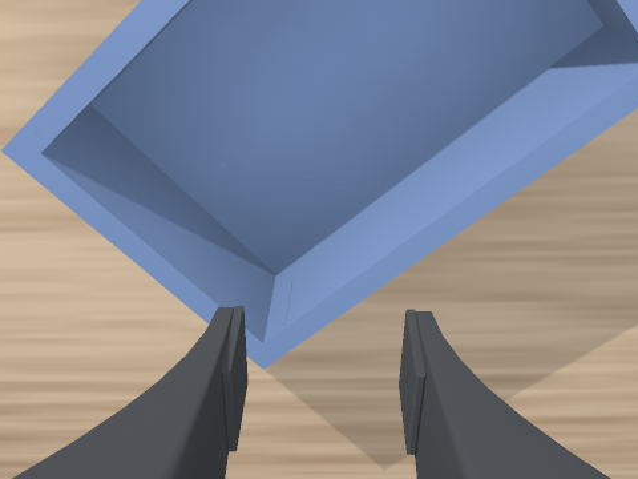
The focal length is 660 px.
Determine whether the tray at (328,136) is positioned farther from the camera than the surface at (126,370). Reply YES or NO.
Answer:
NO
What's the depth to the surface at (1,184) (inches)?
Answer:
Its depth is about 7.7 in.
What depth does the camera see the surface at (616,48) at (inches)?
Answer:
It's about 5.9 in away.
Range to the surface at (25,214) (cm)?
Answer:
The depth is 20.1 cm.
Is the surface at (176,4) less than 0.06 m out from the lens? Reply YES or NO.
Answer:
NO
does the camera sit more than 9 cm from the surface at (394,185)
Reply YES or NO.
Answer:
YES
